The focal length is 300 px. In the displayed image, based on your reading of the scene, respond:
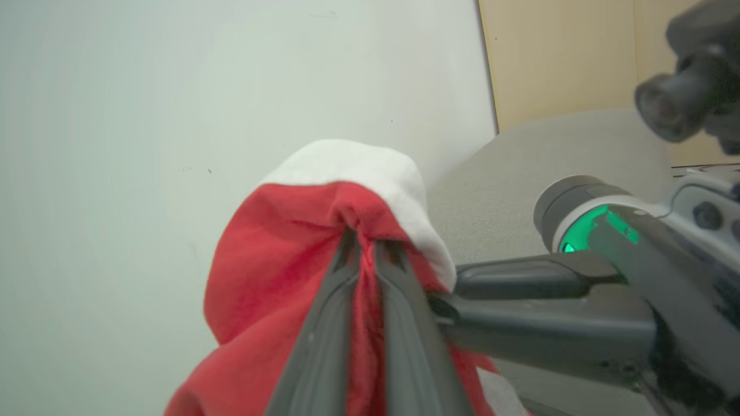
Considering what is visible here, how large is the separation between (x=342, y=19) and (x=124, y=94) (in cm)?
45.4

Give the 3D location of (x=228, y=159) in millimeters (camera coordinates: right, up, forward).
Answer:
(-254, 88, 532)

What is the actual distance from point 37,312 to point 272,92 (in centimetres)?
46.8

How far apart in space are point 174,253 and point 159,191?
10.0 centimetres

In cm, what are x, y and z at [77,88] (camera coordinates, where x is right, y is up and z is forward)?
(-37.9, 15.6, 36.6)

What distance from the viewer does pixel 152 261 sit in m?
0.43

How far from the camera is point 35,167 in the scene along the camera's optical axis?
1.094 feet

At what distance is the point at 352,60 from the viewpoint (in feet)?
2.21

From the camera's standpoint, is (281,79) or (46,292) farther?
(281,79)

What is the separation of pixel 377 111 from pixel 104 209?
0.56 meters

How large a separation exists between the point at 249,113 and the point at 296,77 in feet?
0.38

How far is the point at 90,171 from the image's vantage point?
1.241ft

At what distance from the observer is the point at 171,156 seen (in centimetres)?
45.9

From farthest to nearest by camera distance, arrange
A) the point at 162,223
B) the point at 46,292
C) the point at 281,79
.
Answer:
the point at 281,79 > the point at 162,223 > the point at 46,292

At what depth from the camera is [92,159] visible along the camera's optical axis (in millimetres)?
380

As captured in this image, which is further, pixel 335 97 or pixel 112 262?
pixel 335 97

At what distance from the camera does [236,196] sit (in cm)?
54.0

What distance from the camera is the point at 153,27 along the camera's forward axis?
43.6 cm

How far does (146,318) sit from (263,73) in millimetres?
452

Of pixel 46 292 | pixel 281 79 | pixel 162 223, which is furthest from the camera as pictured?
pixel 281 79

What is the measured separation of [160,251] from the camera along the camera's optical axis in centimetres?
44.2

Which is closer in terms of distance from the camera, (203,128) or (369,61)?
(203,128)

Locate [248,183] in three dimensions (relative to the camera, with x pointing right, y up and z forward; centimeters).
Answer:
(-22.7, 4.5, 55.8)
